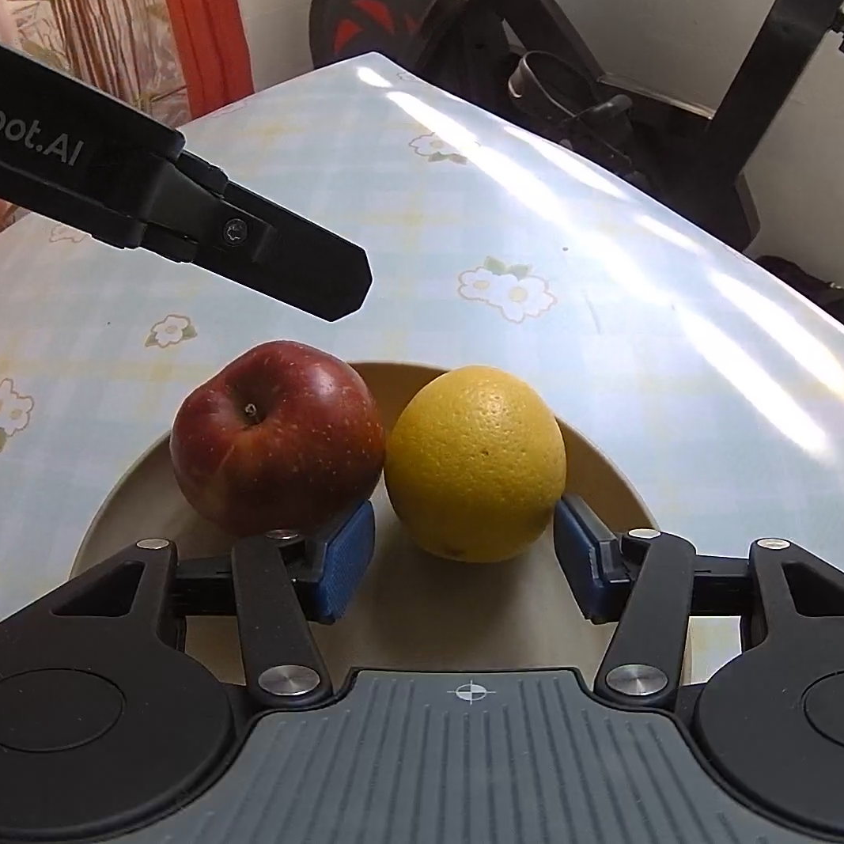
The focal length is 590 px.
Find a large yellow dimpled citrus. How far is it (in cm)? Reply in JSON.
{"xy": [476, 463], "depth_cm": 13.9}
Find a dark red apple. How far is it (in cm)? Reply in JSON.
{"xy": [277, 440], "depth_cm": 15.4}
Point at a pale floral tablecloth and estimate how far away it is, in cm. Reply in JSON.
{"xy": [690, 331], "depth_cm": 26.5}
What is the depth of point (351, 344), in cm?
25.7
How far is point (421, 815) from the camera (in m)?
0.040
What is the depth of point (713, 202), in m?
0.647
